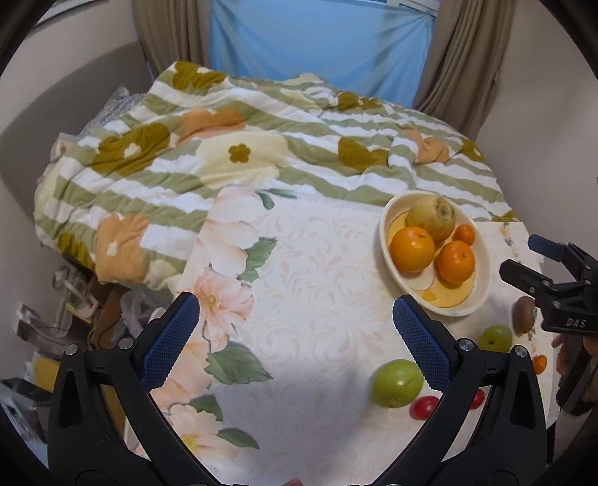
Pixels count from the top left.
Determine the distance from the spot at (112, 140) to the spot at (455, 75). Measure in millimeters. Around 1689 millimeters, point to point.
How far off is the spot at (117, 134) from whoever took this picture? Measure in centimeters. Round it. That's 62 centimeters.
